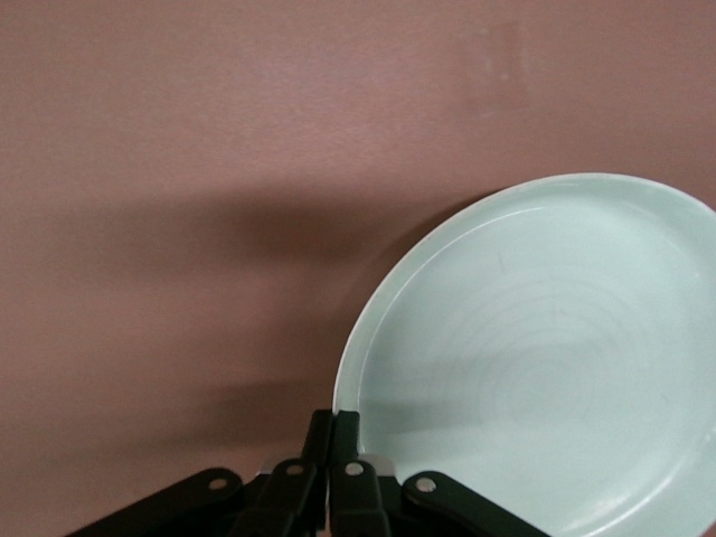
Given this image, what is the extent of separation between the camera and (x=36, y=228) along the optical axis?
0.501 ft

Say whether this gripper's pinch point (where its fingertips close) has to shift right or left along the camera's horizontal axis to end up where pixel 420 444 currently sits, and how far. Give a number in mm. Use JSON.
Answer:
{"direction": "right", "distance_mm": 34}

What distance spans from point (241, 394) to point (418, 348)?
7.4 cm

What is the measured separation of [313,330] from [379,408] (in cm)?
4.0

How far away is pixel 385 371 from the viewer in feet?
0.543

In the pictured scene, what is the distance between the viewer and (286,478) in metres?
0.114

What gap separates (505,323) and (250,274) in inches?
3.93

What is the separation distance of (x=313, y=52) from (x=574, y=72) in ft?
0.306

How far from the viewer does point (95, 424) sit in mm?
172

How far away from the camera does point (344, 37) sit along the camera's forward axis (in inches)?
5.76

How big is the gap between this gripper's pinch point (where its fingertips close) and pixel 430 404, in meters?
0.040

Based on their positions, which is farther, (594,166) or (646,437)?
(646,437)

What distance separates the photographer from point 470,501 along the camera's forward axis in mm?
103

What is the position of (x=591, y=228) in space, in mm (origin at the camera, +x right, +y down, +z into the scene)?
(85, -17, 160)

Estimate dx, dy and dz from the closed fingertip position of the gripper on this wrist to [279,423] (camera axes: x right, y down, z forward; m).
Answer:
(-0.024, 0.000, 0.014)

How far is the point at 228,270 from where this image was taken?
162 mm

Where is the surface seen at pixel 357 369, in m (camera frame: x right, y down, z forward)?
(-0.002, 0.036, 0.161)

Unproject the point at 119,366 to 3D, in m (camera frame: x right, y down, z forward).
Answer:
(-0.094, 0.036, 0.167)

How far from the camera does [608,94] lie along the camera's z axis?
158 mm

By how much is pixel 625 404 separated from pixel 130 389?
20.5 cm

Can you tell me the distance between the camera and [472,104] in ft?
0.508

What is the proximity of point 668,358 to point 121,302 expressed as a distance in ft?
0.724

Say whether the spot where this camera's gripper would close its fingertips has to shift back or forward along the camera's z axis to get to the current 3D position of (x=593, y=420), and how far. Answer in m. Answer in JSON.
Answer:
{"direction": "forward", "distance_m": 0.020}

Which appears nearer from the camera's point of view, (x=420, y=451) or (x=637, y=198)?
(x=637, y=198)
